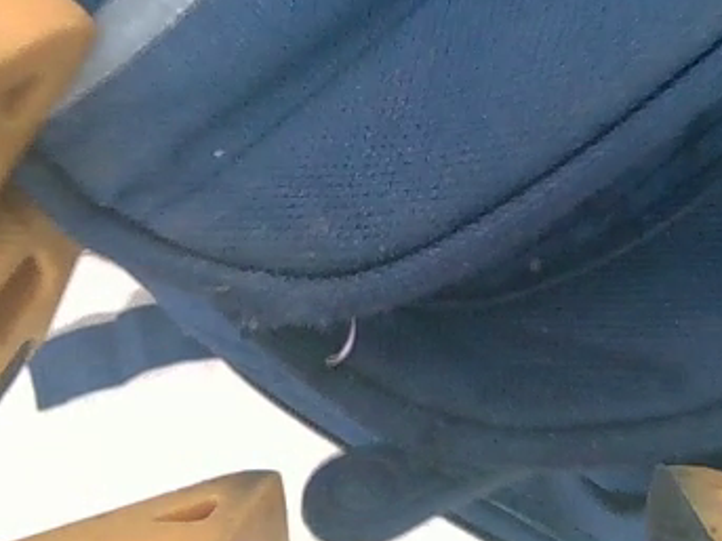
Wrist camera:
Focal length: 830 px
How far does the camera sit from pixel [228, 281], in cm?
9.3 cm
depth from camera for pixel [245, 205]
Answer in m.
0.090 m
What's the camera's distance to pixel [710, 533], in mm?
73 mm
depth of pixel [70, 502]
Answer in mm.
343 mm
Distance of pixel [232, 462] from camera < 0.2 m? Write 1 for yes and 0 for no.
0
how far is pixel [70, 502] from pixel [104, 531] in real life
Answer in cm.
28.4 cm
